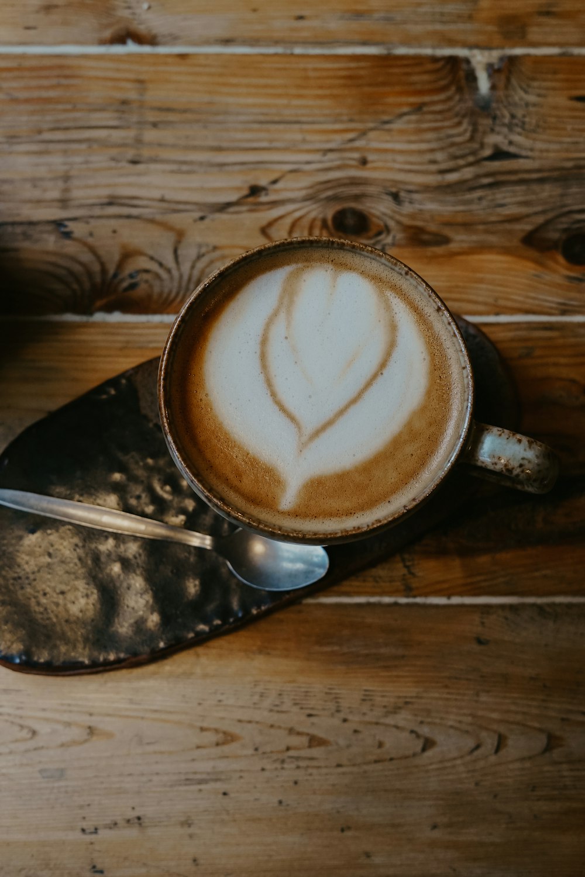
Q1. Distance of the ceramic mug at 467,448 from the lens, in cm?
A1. Approx. 31.4 cm.

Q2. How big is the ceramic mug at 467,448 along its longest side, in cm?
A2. Approx. 12.2 cm.

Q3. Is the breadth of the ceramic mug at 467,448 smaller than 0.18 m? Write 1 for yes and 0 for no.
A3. 1

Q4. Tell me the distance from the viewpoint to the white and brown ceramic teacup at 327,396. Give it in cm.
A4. Approx. 32.6 cm.

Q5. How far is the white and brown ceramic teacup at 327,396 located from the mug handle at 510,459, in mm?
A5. Approx. 59 mm.

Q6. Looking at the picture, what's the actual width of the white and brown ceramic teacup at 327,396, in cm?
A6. Approx. 9.3 cm.

